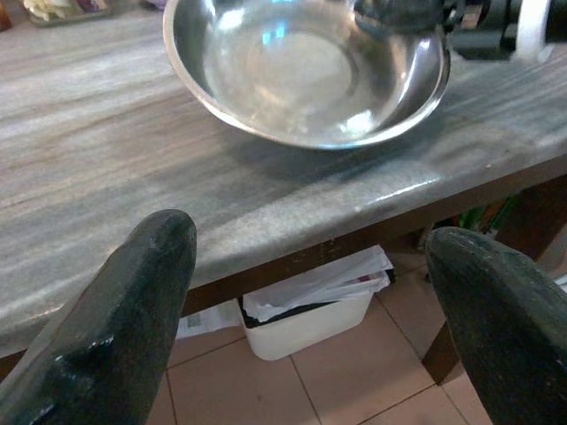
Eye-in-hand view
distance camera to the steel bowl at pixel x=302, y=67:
23 cm
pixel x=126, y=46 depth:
34 cm
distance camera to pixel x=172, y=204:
18 cm
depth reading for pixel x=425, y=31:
21 cm
